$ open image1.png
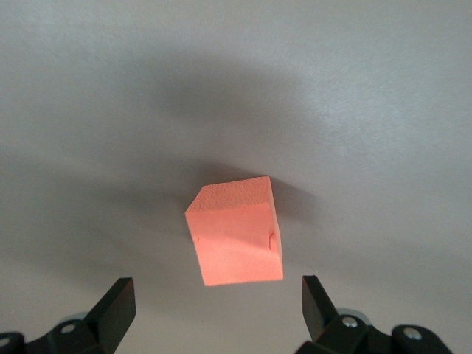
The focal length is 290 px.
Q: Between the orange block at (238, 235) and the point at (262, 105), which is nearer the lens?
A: the orange block at (238, 235)
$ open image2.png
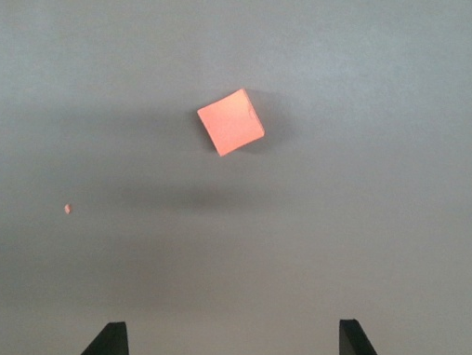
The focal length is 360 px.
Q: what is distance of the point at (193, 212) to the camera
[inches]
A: 21.0 inches
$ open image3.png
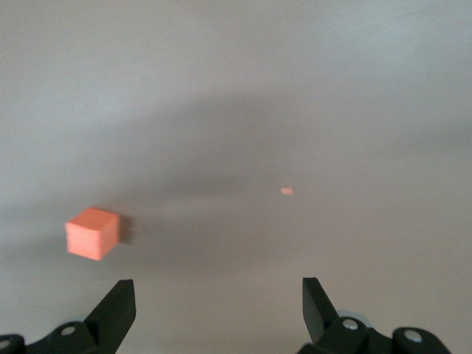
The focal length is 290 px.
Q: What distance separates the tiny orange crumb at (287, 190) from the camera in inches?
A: 17.8 inches
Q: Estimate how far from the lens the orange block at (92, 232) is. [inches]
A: 18.8 inches
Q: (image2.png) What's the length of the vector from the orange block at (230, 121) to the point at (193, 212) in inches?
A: 6.3 inches
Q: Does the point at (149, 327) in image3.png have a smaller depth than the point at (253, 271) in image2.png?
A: no
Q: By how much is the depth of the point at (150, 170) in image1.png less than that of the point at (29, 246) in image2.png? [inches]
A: 12.4 inches
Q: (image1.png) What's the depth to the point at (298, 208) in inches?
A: 10.0 inches
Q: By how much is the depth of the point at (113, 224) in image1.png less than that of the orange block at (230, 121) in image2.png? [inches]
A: 6.2 inches
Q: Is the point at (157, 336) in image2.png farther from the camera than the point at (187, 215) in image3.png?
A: yes
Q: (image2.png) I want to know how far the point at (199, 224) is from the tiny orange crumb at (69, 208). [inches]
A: 7.9 inches
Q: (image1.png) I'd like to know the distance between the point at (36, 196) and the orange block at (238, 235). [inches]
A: 9.0 inches
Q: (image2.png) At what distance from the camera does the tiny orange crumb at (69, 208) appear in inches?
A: 21.9 inches
